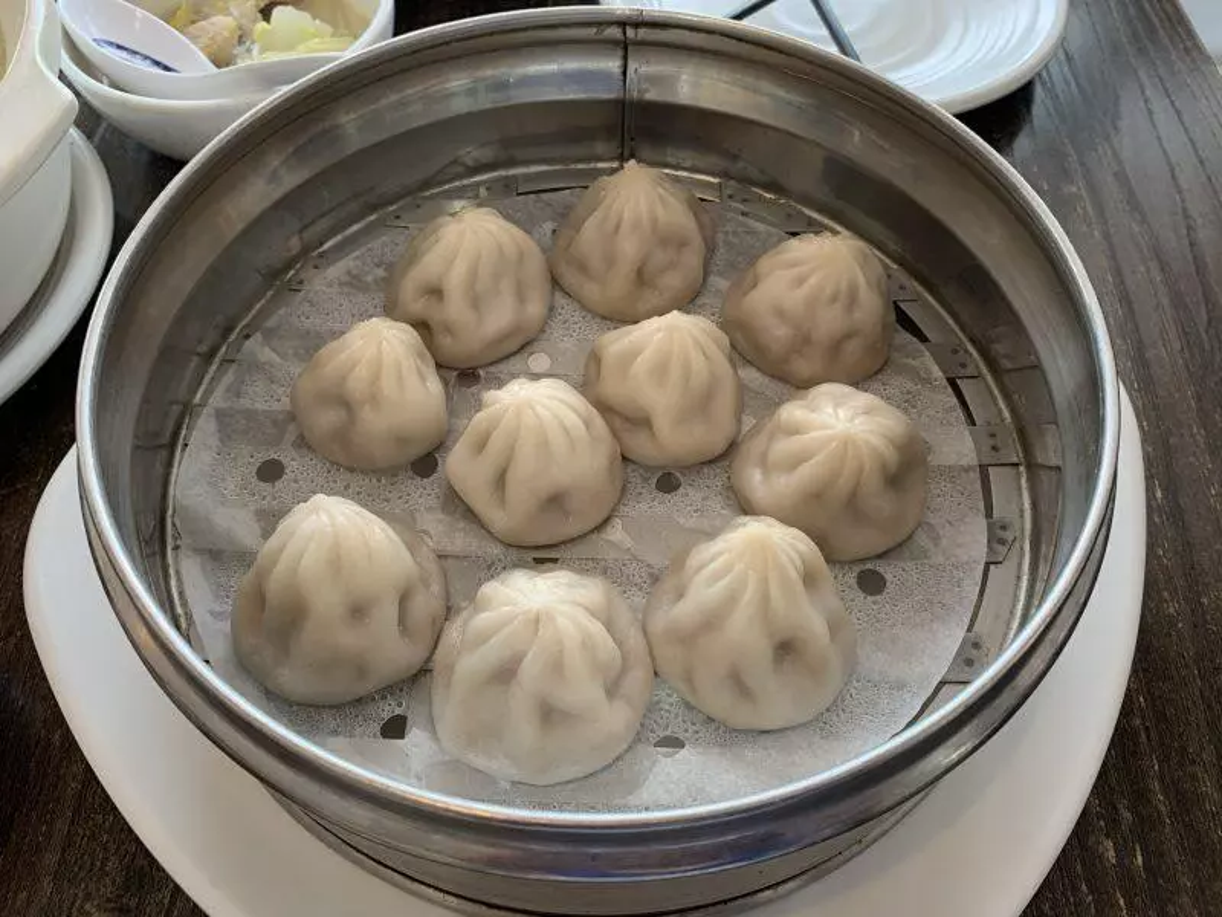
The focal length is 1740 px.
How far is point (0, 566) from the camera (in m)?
0.49
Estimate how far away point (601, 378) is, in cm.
48.7
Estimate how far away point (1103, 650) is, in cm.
44.8
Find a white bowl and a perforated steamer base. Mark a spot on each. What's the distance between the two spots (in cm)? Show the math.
White bowl: at (156, 113), depth ≈ 53.5 cm
Perforated steamer base: at (656, 515), depth ≈ 47.5 cm
Offset across the image ≈ 19.4 cm
Depth offset = 53.5 − 47.5 = 6.0 cm
Total distance = √(offset across the image² + depth offset²) = √(19.4² + 6.0²) = 20.3 cm
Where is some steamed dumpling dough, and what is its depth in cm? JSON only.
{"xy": [541, 677], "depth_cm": 43.1}
